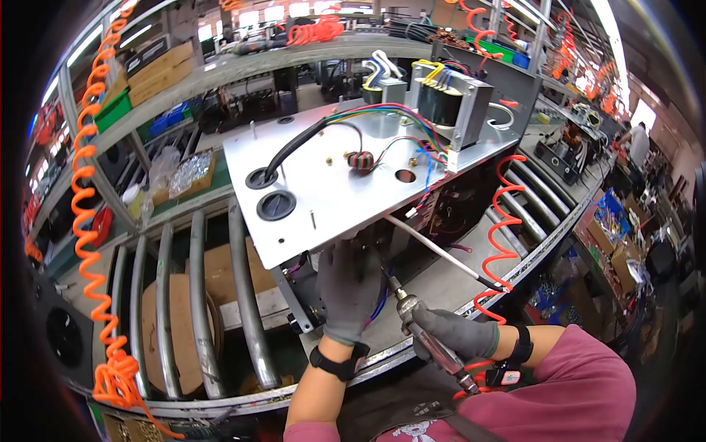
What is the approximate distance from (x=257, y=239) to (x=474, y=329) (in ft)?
0.947

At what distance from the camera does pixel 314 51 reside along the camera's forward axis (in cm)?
48.4

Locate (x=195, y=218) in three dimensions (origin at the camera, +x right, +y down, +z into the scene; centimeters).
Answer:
(-56.2, -0.7, 59.1)

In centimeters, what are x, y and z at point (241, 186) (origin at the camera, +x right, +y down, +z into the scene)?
(-14.5, -4.0, 23.3)

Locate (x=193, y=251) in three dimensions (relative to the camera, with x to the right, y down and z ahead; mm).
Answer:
(-501, 88, 511)

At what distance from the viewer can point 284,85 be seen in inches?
36.46

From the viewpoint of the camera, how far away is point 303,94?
114.0 centimetres

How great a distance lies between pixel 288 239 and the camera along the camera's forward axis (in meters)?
0.188

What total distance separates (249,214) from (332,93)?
1.088 metres

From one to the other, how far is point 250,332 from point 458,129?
541 mm

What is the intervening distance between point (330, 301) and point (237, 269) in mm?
334

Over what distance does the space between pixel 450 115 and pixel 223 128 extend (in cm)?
115.9

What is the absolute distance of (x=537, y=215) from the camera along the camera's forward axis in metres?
0.709

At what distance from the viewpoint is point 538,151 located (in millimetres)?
866

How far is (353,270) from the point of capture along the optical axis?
28.9 centimetres

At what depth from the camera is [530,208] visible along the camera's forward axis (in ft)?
2.490

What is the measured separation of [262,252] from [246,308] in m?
0.362

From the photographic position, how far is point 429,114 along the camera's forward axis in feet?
0.972
